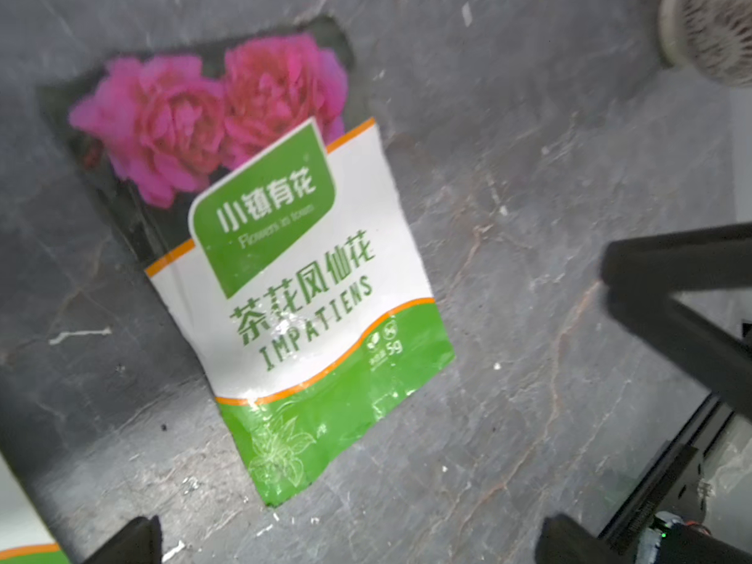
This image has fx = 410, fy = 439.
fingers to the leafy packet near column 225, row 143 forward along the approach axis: 8.0 cm
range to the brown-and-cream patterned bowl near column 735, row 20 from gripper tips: 34.2 cm
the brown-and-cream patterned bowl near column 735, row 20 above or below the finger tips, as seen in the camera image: above
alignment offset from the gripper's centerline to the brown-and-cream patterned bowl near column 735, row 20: 23.1 cm to the right, then 11.3 cm up
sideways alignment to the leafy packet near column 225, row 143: 4.0 cm to the left
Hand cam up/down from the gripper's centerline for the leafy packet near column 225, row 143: up
